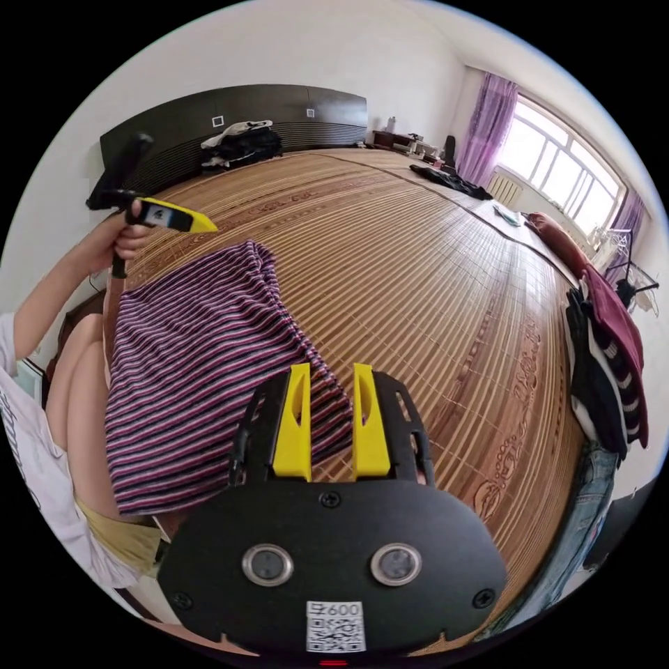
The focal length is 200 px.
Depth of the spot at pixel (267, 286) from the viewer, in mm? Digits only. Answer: 385
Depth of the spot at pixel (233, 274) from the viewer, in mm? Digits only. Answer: 387
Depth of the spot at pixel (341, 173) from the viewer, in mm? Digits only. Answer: 881
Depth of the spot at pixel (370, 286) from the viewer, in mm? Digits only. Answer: 423
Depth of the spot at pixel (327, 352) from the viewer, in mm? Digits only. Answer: 333
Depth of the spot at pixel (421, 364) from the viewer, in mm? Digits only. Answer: 334
